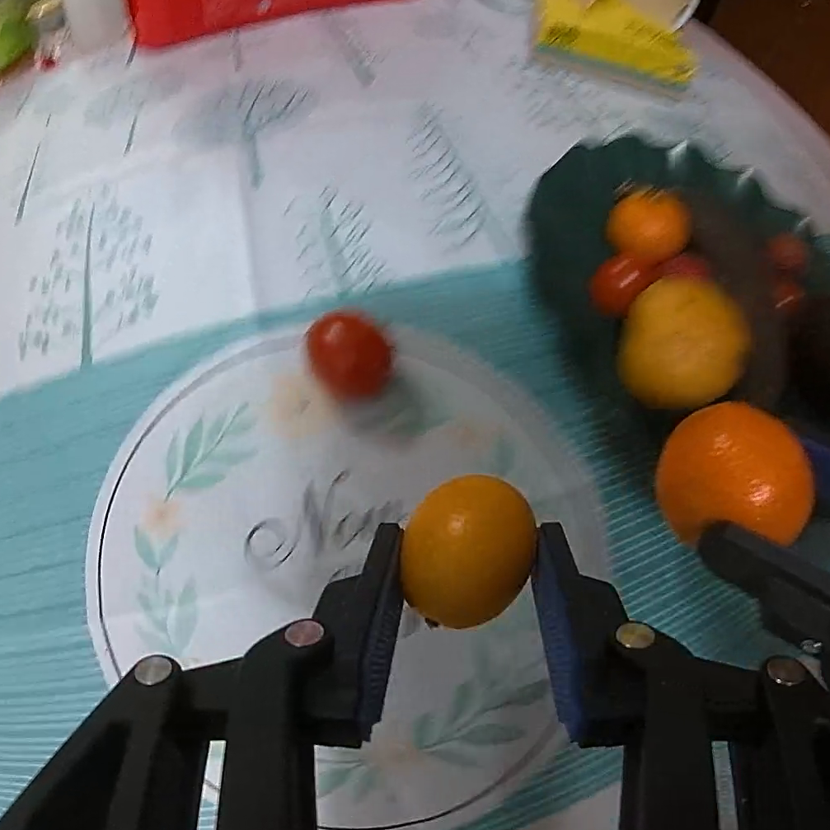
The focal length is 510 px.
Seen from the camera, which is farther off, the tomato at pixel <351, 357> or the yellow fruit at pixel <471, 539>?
The tomato
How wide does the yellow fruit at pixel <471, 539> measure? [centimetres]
About 2.9 cm
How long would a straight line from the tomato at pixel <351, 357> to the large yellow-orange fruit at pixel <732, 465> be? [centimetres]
About 12.7 cm
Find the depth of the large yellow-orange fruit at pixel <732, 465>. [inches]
About 4.3 in
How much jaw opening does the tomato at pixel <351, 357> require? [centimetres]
About 3.1 cm
